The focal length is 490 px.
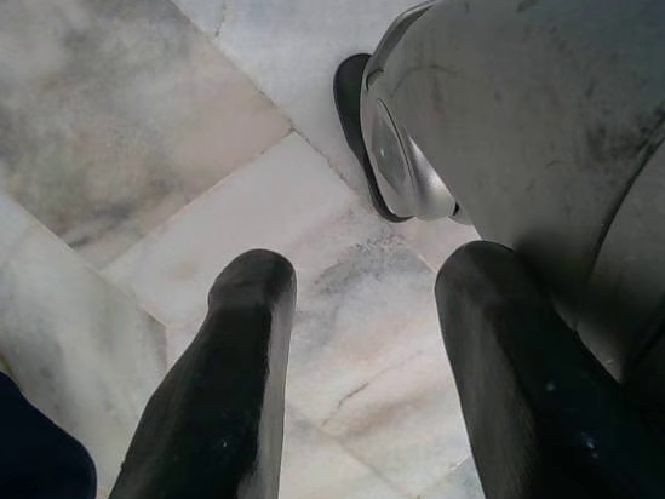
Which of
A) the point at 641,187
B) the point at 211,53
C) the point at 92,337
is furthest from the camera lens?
the point at 92,337

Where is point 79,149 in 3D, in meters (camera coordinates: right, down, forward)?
(-0.288, -0.113, 0.553)

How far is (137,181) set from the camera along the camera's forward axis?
0.564 meters

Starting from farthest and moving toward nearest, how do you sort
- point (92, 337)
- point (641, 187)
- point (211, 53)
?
1. point (92, 337)
2. point (211, 53)
3. point (641, 187)

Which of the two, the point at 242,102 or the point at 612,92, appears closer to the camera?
the point at 612,92

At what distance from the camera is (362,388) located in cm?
64.5

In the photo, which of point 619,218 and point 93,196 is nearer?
point 619,218

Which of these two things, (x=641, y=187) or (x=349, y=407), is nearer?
(x=641, y=187)

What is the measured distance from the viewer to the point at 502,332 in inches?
2.85

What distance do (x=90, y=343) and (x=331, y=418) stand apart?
1.090 feet

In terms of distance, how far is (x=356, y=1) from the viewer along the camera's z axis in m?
0.504

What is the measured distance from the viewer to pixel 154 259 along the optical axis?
1.946 ft

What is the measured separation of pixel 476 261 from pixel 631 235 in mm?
27

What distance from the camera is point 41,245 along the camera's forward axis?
588mm

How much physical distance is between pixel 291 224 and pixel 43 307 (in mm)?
337

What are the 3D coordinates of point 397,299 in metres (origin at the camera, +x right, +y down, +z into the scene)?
(0.082, 0.064, 0.610)

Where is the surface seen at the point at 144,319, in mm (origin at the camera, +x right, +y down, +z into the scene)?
(-238, 89, 617)

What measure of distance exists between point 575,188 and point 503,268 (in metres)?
0.018

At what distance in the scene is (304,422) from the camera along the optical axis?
2.163 feet

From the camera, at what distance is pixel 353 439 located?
66.8cm

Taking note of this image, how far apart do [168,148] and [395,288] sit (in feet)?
1.033

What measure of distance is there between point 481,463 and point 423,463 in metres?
0.662

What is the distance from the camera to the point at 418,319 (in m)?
0.618
